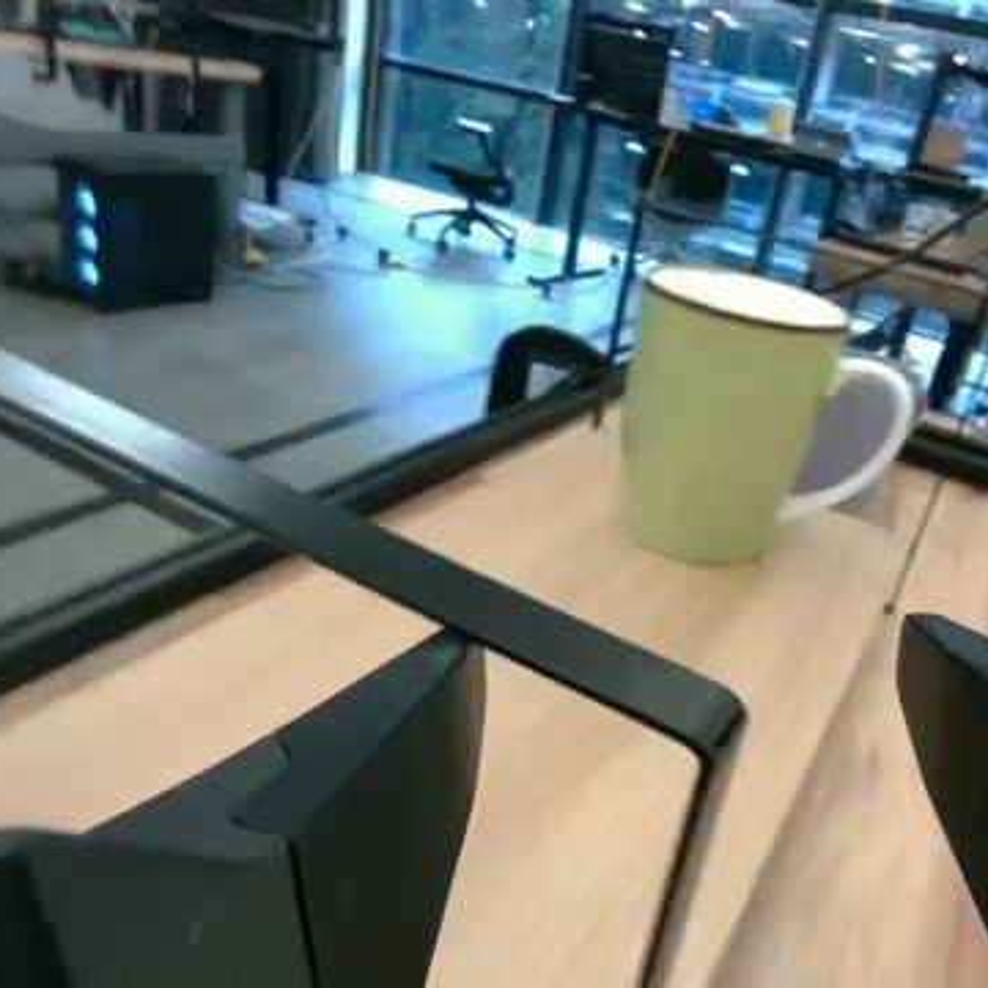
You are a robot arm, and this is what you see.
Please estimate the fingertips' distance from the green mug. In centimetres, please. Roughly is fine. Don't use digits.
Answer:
twenty-seven centimetres
